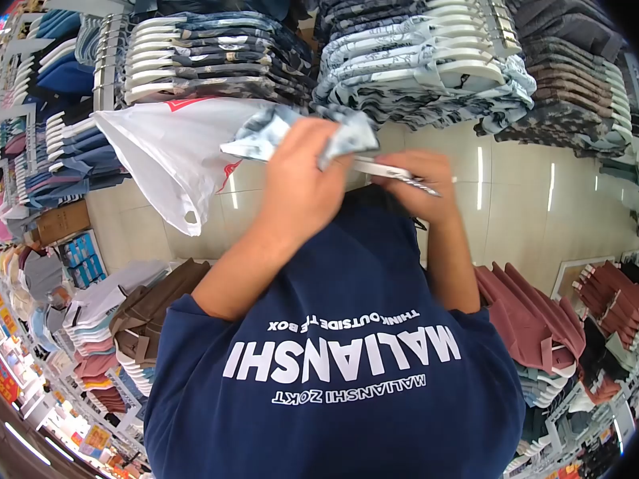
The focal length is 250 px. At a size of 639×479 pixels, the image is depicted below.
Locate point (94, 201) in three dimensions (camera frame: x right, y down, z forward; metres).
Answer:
(-2.371, -0.423, 1.773)

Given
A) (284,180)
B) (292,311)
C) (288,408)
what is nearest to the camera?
(288,408)

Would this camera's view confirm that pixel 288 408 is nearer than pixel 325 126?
Yes

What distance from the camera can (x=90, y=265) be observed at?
6.121ft

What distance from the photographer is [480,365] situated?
0.197 metres

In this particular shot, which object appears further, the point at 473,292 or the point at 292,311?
the point at 473,292

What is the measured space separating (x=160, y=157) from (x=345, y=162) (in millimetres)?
293

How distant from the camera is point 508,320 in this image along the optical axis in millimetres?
662

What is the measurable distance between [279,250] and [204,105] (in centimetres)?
33.6

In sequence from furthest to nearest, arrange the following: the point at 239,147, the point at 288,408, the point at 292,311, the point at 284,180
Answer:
the point at 239,147 → the point at 292,311 → the point at 284,180 → the point at 288,408

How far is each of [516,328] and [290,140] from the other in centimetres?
99.9

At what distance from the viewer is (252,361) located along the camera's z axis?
0.199 m

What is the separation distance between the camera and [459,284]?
0.326 metres

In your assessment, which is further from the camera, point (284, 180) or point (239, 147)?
point (239, 147)

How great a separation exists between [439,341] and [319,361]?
0.124m

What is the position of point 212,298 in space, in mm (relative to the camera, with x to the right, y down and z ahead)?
(-139, 78, 295)

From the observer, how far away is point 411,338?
0.694 feet

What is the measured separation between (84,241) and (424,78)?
3.277 m

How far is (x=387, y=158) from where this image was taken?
0.271 meters

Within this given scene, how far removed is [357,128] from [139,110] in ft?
1.073

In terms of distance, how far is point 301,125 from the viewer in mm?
217

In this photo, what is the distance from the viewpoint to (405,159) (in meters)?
0.268

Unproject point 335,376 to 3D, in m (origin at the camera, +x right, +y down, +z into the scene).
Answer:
(0.015, 0.114, 0.183)
